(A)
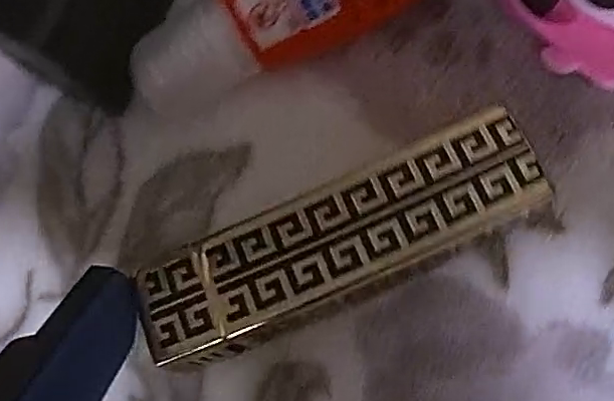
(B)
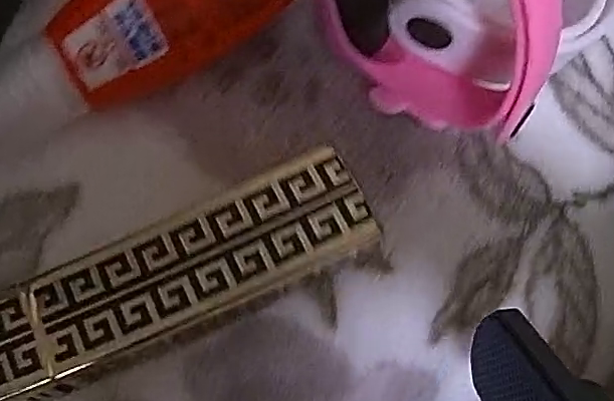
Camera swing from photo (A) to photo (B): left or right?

Right.

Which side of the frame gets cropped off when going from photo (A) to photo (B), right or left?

Left.

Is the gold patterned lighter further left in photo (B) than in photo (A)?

Yes.

